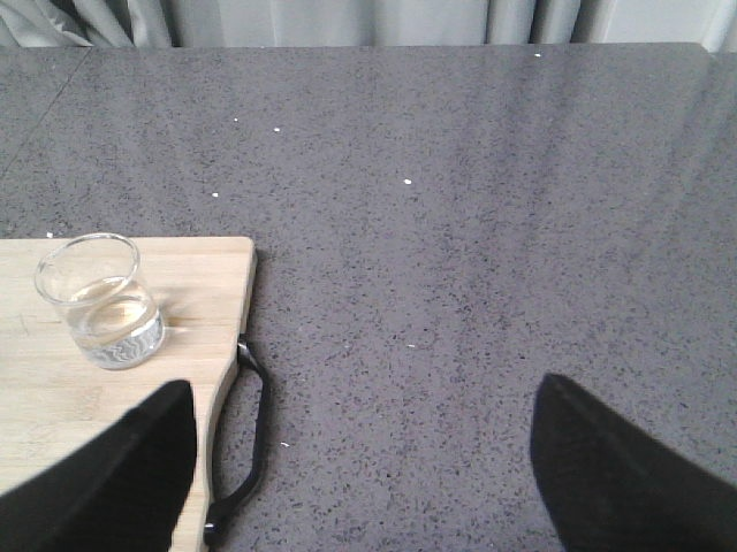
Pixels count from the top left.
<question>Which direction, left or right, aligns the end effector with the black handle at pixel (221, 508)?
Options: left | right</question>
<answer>left</answer>
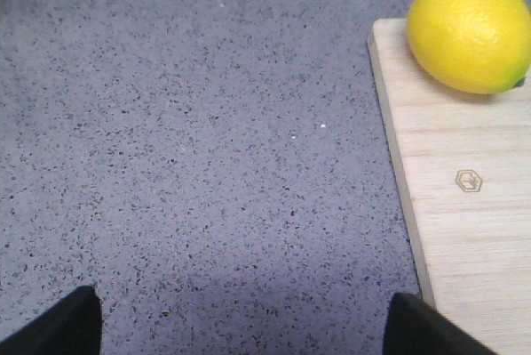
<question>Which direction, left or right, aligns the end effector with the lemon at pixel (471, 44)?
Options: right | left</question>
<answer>right</answer>
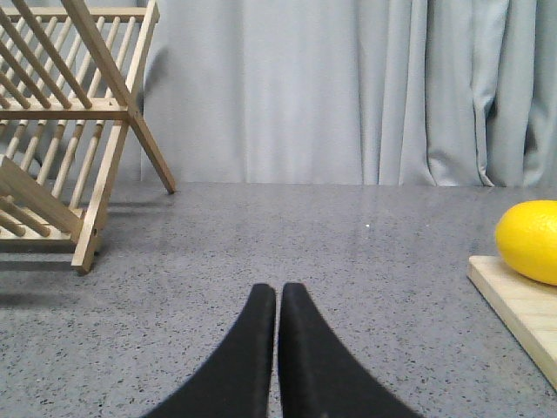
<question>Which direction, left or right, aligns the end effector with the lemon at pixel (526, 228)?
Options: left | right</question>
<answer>right</answer>
